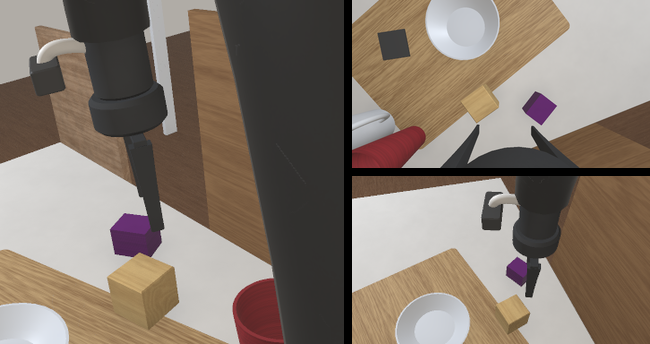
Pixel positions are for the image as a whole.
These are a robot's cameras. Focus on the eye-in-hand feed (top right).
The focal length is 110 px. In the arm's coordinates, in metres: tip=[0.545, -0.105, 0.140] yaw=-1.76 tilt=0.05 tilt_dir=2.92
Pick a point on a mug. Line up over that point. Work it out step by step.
Mug: pixel (371, 128)
Where the gripper would land: (503, 110)
Gap right in the picture ≈ -0.252 m
Gap up in the picture ≈ -0.027 m
Picture right, in the arm's axes = (cos(yaw), sin(yaw)) = (cos(-1.76), sin(-1.76)) = (-0.188, -0.982)
Picture up, in the arm's axes = (-sin(yaw), cos(yaw)) = (0.982, -0.188)
Move = gap right × picture right + gap up × picture up = -0.252 × (-0.188, -0.982) + (-0.027) × (0.982, -0.188) = (0.021, 0.253) m
New position = tip + move = (0.545, -0.105) + (0.021, 0.253) = (0.566, 0.148) m
Length of the move = √(0.021² + 0.253²) = 0.254 m
Lined up to begin with (within 0.02 m)? 0.254 ≥ 0.02, so no
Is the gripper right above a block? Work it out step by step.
Block: pixel (480, 103)
Where the gripper would land: (503, 110)
Gap right in the picture ≈ -0.044 m
Gap up in the picture ≈ 0.028 m
Picture right, in the arm's axes = (cos(yaw), sin(yaw)) = (cos(-1.76), sin(-1.76)) = (-0.188, -0.982)
Picture up, in the arm's axes = (-sin(yaw), cos(yaw)) = (0.982, -0.188)
Move = gap right × picture right + gap up × picture up = -0.044 × (-0.188, -0.982) + 0.028 × (0.982, -0.188) = (0.036, 0.038) m
New position = tip + move = (0.545, -0.105) + (0.036, 0.038) = (0.581, -0.067) m
Length of the move = √(0.036² + 0.038²) = 0.052 m
Lined up (within 0.02 m)? 0.052 ≥ 0.02, so no
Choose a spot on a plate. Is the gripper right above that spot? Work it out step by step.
Plate: pixel (462, 27)
Where the gripper would land: (503, 110)
Gap right in the picture ≈ -0.094 m
Gap up in the picture ≈ 0.185 m
Picture right, in the arm's axes = (cos(yaw), sin(yaw)) = (cos(-1.76), sin(-1.76)) = (-0.188, -0.982)
Picture up, in the arm's axes = (-sin(yaw), cos(yaw)) = (0.982, -0.188)
Move = gap right × picture right + gap up × picture up = -0.094 × (-0.188, -0.982) + 0.185 × (0.982, -0.188) = (0.199, 0.058) m
New position = tip + move = (0.545, -0.105) + (0.199, 0.058) = (0.744, -0.047) m
Length of the move = √(0.199² + 0.058²) = 0.207 m
Lined up (within 0.02 m)? 0.207 ≥ 0.02, so no
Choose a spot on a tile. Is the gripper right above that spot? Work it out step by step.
Tile: pixel (394, 44)
Where the gripper would land: (503, 110)
Gap right in the picture ≈ -0.246 m
Gap up in the picture ≈ 0.143 m
Picture right, in the arm's axes = (cos(yaw), sin(yaw)) = (cos(-1.76), sin(-1.76)) = (-0.188, -0.982)
Picture up, in the arm's axes = (-sin(yaw), cos(yaw)) = (0.982, -0.188)
Move = gap right × picture right + gap up × picture up = -0.246 × (-0.188, -0.982) + 0.143 × (0.982, -0.188) = (0.187, 0.215) m
New position = tip + move = (0.545, -0.105) + (0.187, 0.215) = (0.732, 0.110) m
Length of the move = √(0.187² + 0.215²) = 0.285 m
Lined up (within 0.02 m)? 0.285 ≥ 0.02, so no
